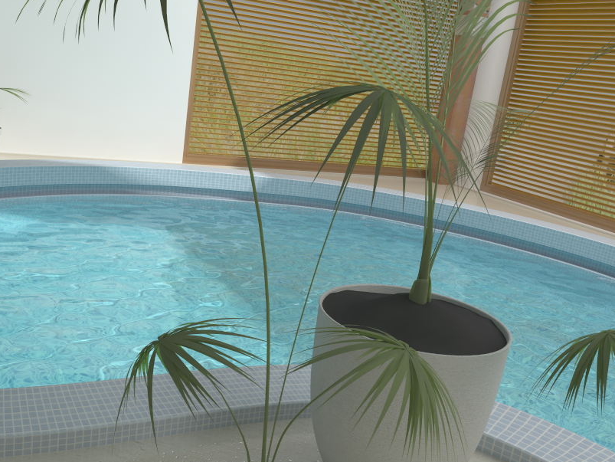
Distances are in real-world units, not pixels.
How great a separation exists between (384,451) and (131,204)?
573 centimetres

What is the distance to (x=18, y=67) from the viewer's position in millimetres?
7623

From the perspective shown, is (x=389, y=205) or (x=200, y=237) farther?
(x=389, y=205)

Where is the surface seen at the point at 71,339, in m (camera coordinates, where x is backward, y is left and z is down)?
(-3.85, 1.36, 0.62)

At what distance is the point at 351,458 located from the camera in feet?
7.29

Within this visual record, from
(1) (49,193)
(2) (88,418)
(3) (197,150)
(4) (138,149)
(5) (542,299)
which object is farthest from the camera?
(3) (197,150)

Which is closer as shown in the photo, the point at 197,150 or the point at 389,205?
the point at 389,205

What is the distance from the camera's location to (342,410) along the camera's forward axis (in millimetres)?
2193

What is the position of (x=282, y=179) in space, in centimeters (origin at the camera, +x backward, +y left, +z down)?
(-846, 31, -64)

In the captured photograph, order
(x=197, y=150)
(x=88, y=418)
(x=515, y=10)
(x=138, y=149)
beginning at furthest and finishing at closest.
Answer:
(x=197, y=150) > (x=515, y=10) > (x=138, y=149) > (x=88, y=418)

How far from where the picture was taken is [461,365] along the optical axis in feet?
6.80

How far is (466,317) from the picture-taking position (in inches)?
92.9

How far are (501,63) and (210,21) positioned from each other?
4211 millimetres

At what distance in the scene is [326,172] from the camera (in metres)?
10.1

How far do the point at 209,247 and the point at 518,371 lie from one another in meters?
2.97

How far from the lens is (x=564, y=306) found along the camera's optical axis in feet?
19.7

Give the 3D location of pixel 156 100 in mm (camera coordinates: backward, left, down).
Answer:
(-8467, 1892, -1631)

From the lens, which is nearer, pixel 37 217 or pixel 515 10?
pixel 37 217

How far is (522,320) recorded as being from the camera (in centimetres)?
543

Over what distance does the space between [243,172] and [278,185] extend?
471mm

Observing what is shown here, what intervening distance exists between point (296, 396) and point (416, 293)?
851 millimetres

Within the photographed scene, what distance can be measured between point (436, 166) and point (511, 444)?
26.7ft

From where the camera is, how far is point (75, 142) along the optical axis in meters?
8.13
